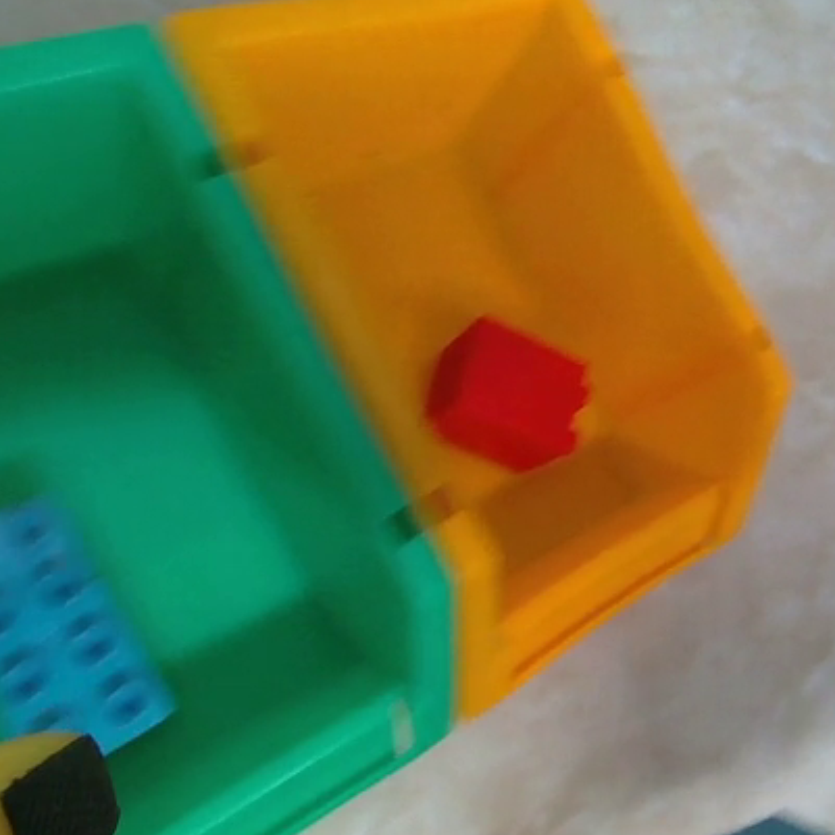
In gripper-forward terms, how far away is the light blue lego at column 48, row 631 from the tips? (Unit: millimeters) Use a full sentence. The remaining forward travel before the fingers are even with the light blue lego at column 48, row 631 is 87 mm.
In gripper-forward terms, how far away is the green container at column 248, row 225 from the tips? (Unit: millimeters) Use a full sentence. The remaining forward travel before the fingers are even with the green container at column 248, row 225 is 114 mm.
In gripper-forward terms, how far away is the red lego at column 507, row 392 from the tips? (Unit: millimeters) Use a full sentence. The remaining forward travel before the fingers are even with the red lego at column 507, row 392 is 165 mm.
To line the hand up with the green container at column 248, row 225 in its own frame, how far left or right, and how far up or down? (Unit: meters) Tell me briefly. Go 0.057 m left and 0.044 m up.
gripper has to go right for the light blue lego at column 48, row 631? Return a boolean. false
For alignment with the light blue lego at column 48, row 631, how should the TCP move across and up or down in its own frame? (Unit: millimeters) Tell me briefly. Move 109 mm left and 44 mm down.
